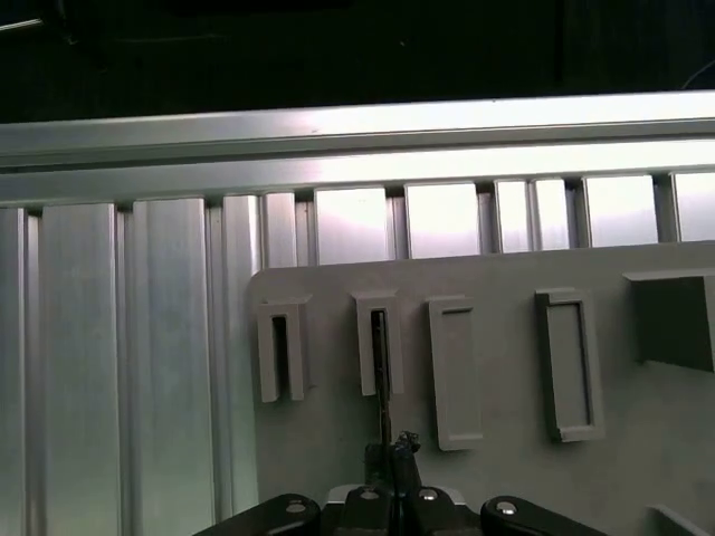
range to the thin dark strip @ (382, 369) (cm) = 16
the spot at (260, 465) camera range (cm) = 18
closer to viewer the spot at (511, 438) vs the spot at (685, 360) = spot at (685, 360)
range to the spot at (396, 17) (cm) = 101
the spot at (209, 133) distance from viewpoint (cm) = 19
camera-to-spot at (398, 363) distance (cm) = 16
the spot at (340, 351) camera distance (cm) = 18
